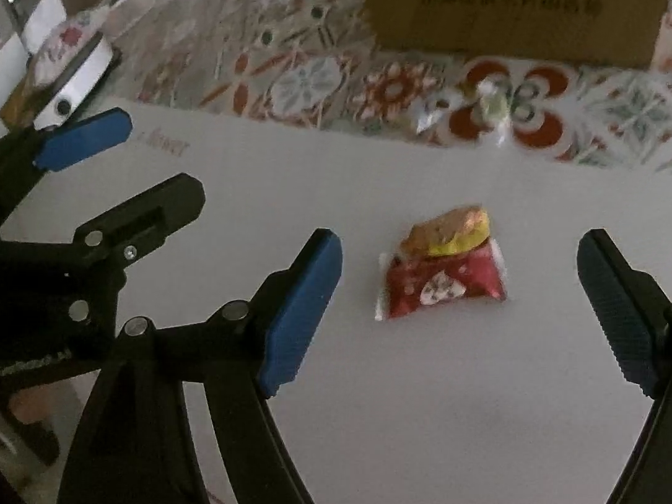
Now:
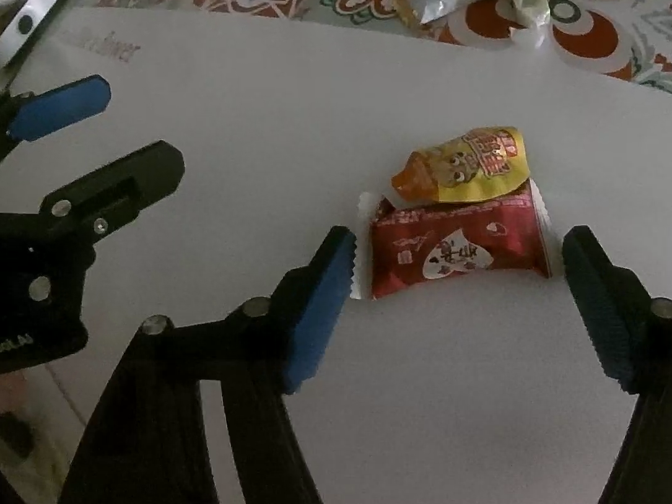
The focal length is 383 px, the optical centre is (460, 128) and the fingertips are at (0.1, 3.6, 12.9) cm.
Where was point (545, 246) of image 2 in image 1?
[503, 281]
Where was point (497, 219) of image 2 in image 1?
[466, 264]
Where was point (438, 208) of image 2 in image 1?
[429, 259]
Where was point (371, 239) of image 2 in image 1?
[388, 280]
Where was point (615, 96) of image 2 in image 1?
[558, 174]
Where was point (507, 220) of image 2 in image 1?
[472, 264]
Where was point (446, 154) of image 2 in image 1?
[434, 226]
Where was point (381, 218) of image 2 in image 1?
[394, 266]
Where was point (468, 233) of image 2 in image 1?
[447, 272]
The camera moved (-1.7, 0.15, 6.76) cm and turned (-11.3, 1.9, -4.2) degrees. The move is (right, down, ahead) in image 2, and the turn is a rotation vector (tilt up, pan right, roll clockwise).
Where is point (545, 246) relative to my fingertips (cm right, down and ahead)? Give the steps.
In image 1: (503, 281)
Lens distortion: small
With the camera's turn undone = (503, 281) rotated by (11.3, -1.9, 4.2) degrees = (480, 201)
Parallax in x = 480 − 545 = -65 px
Pixels from centre = 480 − 460 = 20 px
Depth = (focal length × move right − pixels from centre × move ahead) / parallax = (383 × (-1.7) − 20 × 6.76) / (-65) = (-651.1 − 135.2) / (-65) = -786.3 / (-65) = 12.1 cm
Right of the camera ≈ 2.9 cm
Down from the camera ≈ 4.0 cm
From the fingertips = (right, down, depth) − fingertips = (2.9, 4.0, 12.1) − (0.1, 3.6, 12.9) = (2.8, 0.4, -0.8) cm
Between the fingers? maybe
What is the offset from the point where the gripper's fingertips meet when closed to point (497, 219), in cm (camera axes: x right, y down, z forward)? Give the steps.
In image 1: (466, 264)
Lens distortion: small
With the camera's turn undone = (466, 264) rotated by (11.3, -1.9, 4.2) degrees = (446, 183)
Parallax in x = 446 − 497 = -51 px
Pixels from centre = 446 − 460 = -14 px
Depth = (focal length × move right − pixels from centre × move ahead) / parallax = (383 × (-1.7) − (-14) × 6.76) / (-51) = (-651.1 − (-94.64)) / (-51) = -556.46 / (-51) = 10.9 cm
Right of the camera = (x − centre x) × depth / focal length = (497 − 460) × 10.9 / 383 = 1.1 cm
Down from the camera = (y − centre y) × depth / focal length = (219 − 128) × 10.9 / 383 = 2.6 cm
From the fingertips = (right, down, depth) − fingertips = (1.1, 2.6, 10.9) − (0.1, 3.6, 12.9) = (1.0, -1.0, -2.0) cm
Between the fingers? maybe
